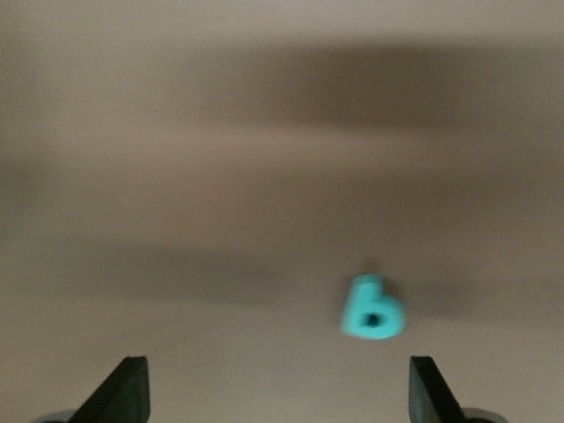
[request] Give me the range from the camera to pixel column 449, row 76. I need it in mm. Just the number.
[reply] 161
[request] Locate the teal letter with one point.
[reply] column 371, row 309
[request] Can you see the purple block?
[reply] no
